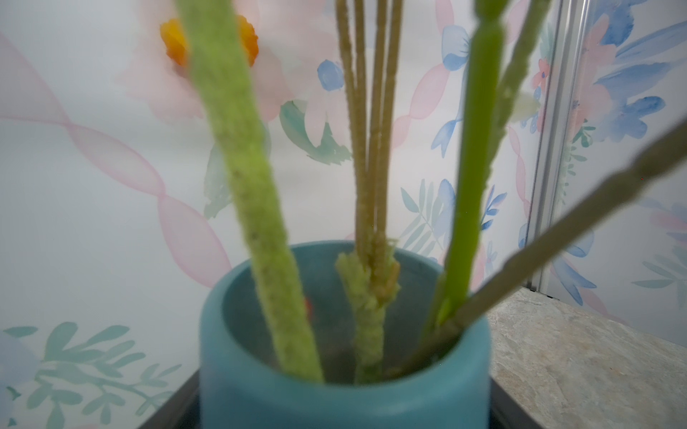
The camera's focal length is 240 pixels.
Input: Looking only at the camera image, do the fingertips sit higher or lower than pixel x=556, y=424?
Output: higher
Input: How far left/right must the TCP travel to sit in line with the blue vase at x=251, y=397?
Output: left: 17 mm
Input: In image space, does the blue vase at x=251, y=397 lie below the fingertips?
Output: yes
